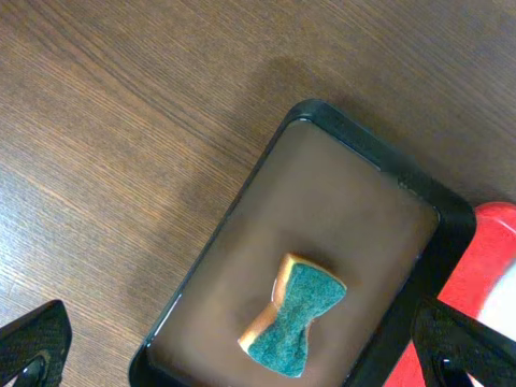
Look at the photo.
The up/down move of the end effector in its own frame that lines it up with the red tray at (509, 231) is 10.9 centimeters down.
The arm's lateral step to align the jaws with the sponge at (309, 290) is 5.2 centimeters right.
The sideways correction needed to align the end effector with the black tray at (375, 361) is 11.7 centimeters right.
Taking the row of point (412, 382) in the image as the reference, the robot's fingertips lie above it.
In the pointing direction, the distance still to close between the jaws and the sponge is 15.1 centimeters.
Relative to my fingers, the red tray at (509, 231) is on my right.
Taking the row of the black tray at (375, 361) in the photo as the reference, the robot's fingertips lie above it.
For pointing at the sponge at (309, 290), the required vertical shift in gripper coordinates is down.
